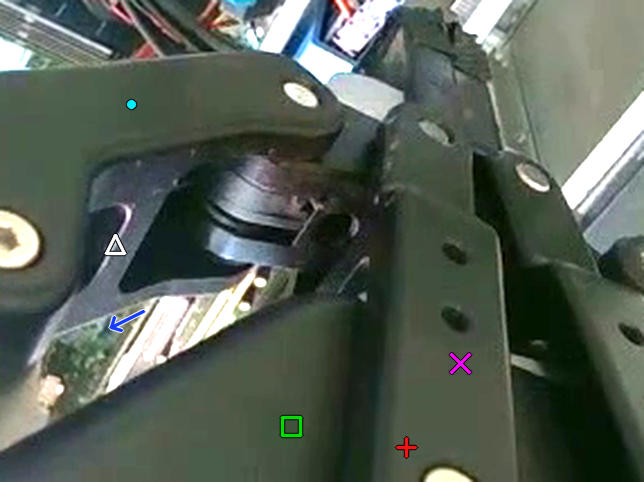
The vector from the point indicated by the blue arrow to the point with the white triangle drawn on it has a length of 37 cm.
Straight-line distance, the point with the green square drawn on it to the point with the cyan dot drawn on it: 4 cm.
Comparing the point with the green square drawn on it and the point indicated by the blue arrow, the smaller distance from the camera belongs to the point with the green square drawn on it.
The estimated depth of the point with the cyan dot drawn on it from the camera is 9 cm.
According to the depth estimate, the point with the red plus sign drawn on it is 7 cm from the camera.
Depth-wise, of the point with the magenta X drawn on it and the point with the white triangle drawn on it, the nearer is the point with the magenta X drawn on it.
